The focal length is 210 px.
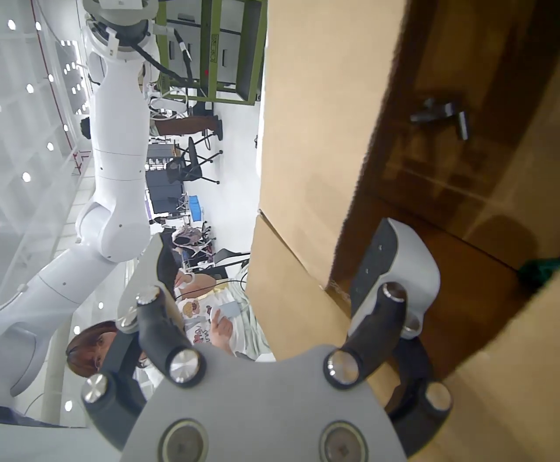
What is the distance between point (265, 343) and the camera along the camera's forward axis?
33.54 inches

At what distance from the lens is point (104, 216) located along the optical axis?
0.36 m

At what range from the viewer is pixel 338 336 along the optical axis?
135 millimetres

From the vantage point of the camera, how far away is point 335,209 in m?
0.12

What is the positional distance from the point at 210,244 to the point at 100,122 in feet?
12.50

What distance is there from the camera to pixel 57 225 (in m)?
4.67

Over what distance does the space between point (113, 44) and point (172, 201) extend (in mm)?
5539

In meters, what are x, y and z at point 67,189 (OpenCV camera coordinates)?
(-5.235, -0.856, 5.014)

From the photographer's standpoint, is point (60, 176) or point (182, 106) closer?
point (182, 106)

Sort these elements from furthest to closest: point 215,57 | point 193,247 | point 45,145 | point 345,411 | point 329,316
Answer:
point 45,145, point 193,247, point 215,57, point 329,316, point 345,411

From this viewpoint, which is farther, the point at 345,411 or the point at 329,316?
the point at 329,316

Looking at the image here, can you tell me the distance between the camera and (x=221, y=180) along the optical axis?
9.966ft

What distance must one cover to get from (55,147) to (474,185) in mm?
7437

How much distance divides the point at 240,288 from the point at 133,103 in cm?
81.2

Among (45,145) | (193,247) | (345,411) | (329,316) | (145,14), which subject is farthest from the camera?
(45,145)

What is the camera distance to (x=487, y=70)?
0.14m

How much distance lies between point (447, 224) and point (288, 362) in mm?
214

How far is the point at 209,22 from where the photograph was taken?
3.769ft

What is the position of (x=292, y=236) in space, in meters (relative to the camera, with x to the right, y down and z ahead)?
(0.015, 0.011, 0.169)

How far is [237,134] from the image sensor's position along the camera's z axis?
2.31 meters

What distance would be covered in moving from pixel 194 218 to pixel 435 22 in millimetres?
4649

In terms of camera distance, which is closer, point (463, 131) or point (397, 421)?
point (397, 421)

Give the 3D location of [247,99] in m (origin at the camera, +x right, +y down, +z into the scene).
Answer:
(-0.194, -0.898, 1.493)
